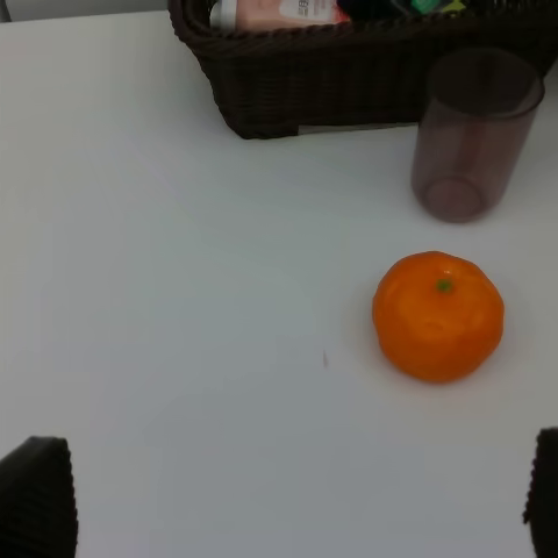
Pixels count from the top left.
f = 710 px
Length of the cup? 11.6 cm
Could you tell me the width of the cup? 6.6 cm
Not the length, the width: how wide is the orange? 7.5 cm
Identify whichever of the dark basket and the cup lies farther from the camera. The dark basket
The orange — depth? 39.2 cm
